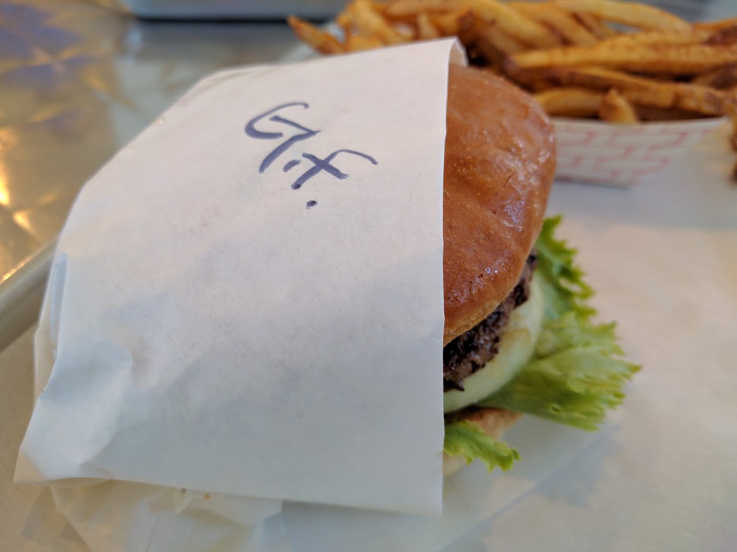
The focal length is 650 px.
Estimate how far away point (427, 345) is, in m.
0.14
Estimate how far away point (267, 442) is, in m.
0.15
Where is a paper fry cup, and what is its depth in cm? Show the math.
Location: (622, 148)
Edge pixels: (557, 157), (726, 118)
Size in the image = sqrt((726 - 557)^2 + (157 - 118)^2) = 173 px
Real size ≈ 7.2 cm
Depth = focal length * real size / size in the image = 650 * 7.2 / 173 = 27.1 cm
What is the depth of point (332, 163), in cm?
15.9
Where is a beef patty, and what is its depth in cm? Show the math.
Location: (483, 335)
Edge pixels: (444, 390), (535, 255)
Size in the image = sqrt((535 - 444)^2 + (390 - 255)^2) = 163 px
Real size ≈ 4.5 cm
Depth = focal length * real size / size in the image = 650 * 4.5 / 163 = 17.9 cm
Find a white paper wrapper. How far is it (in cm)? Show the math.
Location: (258, 294)
Edge pixels: (148, 508), (424, 43)
Size in the image = sqrt((424 - 148)^2 + (508 - 43)^2) = 541 px
Real size ≈ 12.6 cm
Depth = focal length * real size / size in the image = 650 * 12.6 / 541 = 15.1 cm
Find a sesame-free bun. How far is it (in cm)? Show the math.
Location: (489, 191)
Edge pixels: (476, 324), (500, 78)
Size in the image = sqrt((500 - 476)^2 + (324 - 78)^2) = 247 px
Real size ≈ 6.4 cm
Depth = focal length * real size / size in the image = 650 * 6.4 / 247 = 16.8 cm
